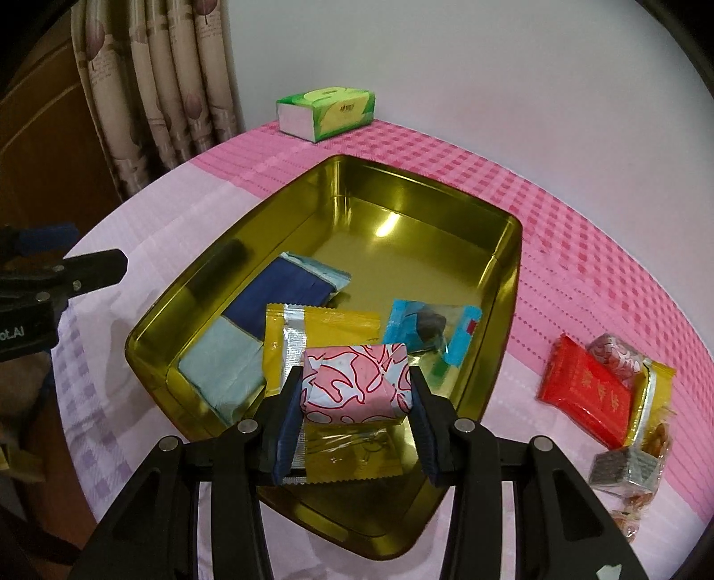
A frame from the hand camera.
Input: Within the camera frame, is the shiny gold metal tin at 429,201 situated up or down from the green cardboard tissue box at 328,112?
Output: down
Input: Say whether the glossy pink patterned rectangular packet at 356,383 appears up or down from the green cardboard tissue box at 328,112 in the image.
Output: down
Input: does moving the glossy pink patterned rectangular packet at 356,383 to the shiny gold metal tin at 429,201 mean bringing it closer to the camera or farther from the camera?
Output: farther
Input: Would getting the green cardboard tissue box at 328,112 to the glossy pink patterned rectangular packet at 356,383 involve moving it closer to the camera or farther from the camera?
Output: closer
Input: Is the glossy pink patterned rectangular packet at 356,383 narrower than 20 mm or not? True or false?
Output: false
